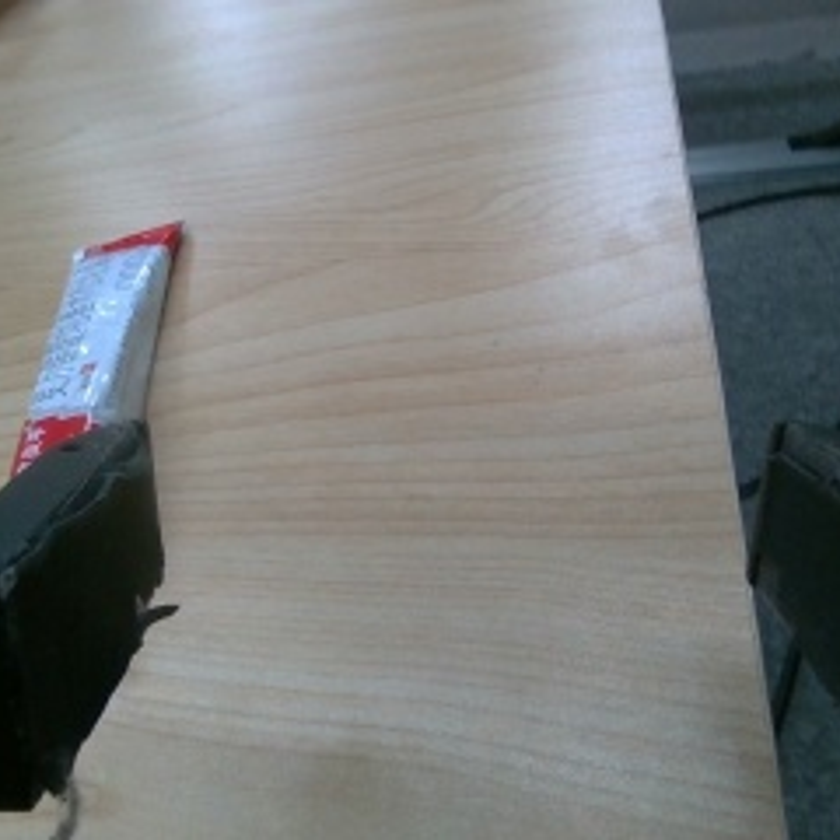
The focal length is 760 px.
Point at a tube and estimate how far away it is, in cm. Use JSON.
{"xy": [99, 348], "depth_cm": 17.4}
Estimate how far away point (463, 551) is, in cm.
13.8
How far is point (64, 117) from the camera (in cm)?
30.6
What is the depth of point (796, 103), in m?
1.348
